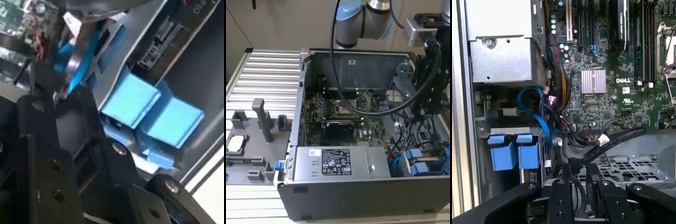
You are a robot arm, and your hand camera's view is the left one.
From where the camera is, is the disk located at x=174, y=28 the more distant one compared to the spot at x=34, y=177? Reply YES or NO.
YES

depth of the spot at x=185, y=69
Estimated at 11.5 inches.

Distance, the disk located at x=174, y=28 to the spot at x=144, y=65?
Just about 0.9 inches.

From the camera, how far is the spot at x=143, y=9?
Depth: 8.7 inches.

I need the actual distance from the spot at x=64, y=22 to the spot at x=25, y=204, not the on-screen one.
I get 9.4 inches.

